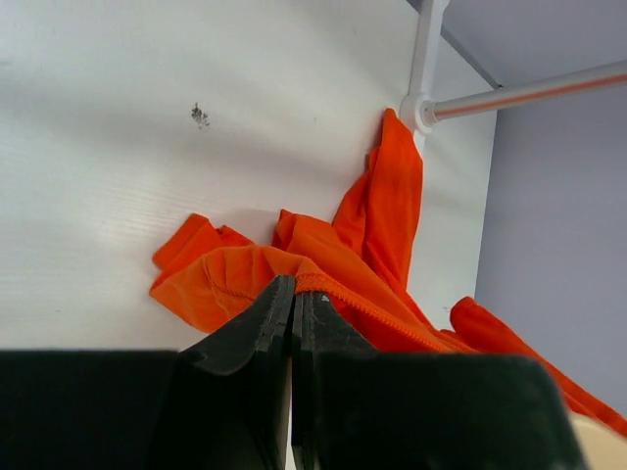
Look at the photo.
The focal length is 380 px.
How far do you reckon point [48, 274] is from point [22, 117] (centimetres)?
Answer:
10.7 cm.
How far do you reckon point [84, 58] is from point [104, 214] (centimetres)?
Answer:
11.3 cm.
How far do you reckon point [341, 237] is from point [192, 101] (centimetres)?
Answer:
22.5 cm.
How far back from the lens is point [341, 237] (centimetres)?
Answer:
46.1 cm.
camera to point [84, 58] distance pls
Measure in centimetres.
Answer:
27.1 cm.
